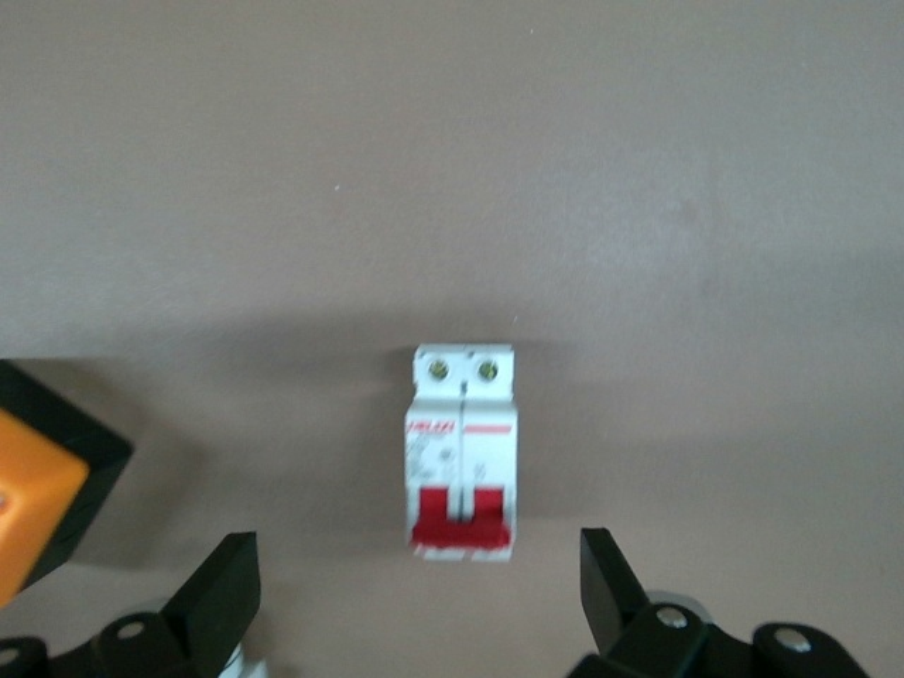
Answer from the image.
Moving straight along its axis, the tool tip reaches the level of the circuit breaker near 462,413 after 0.020 meters.
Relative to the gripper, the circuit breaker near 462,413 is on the right.
